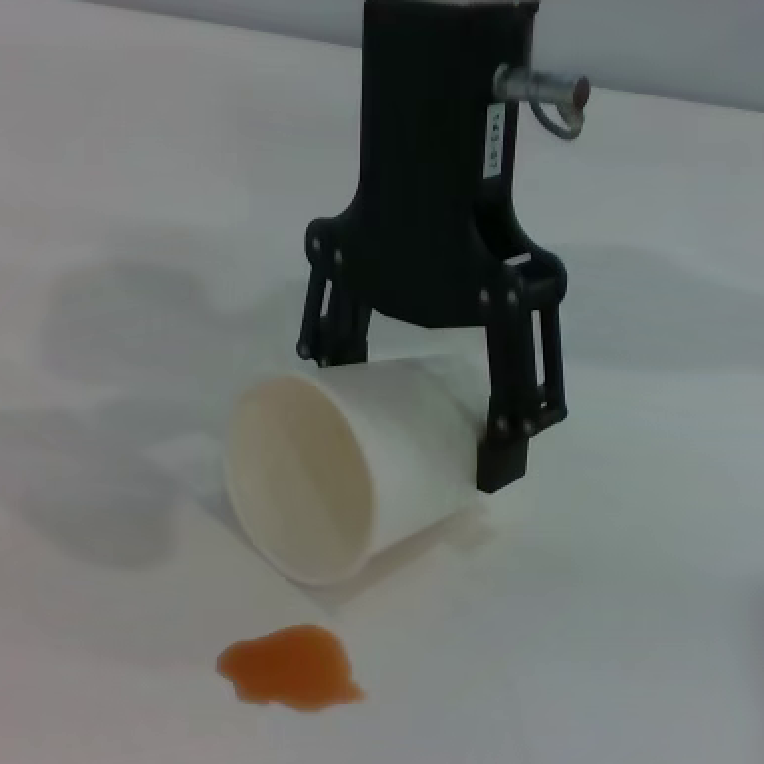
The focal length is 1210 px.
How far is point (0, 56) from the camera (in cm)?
76.5
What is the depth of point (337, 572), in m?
0.382
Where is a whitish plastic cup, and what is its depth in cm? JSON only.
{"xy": [345, 490], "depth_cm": 38.0}
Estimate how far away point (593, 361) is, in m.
0.537
